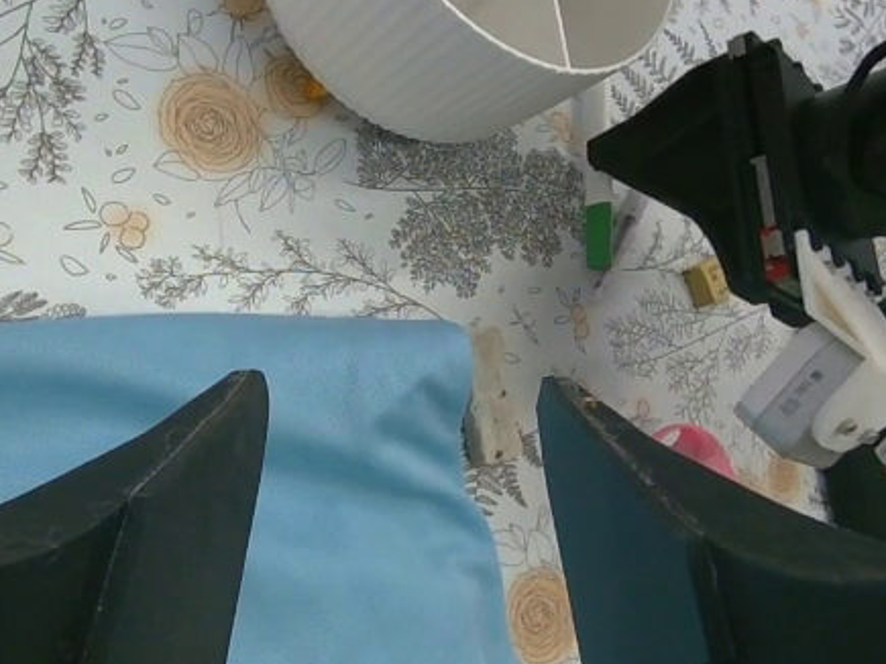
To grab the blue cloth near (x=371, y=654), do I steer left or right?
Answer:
Left.
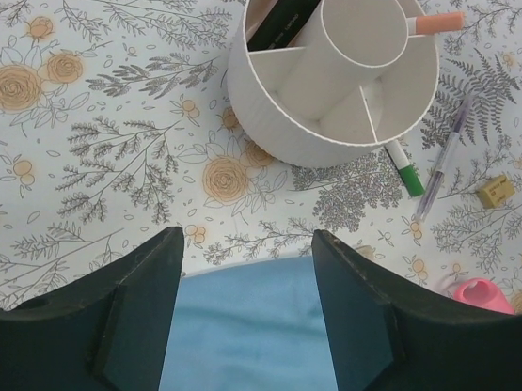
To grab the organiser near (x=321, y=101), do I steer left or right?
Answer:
Right.
